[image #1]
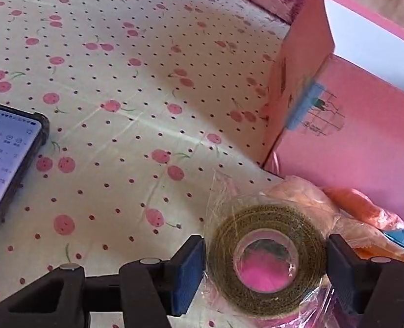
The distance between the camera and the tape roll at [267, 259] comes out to 5 in.
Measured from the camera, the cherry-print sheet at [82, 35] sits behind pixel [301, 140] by 3 in.
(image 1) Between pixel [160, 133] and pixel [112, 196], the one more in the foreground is pixel [112, 196].
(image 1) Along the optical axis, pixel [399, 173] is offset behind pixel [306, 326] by 3 in.
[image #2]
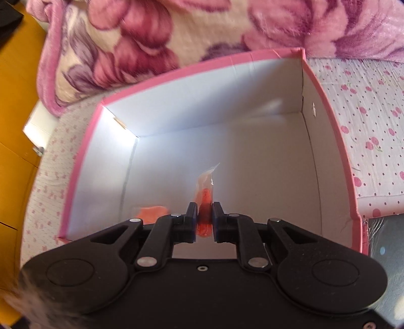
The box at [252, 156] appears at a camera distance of 9 in.
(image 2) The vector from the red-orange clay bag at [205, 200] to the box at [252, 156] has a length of 5 in.
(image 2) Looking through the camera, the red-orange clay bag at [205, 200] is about 5 in away.
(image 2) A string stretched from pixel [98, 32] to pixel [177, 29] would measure 8 in.
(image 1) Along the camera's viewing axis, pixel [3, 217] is 7 in out.
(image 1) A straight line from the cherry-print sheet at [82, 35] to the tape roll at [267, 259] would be 11 in long.
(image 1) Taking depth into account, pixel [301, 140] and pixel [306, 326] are 5 in apart.
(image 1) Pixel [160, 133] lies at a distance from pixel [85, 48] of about 5 in.
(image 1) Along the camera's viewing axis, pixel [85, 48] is 12 in out.
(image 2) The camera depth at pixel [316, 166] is 7 in.
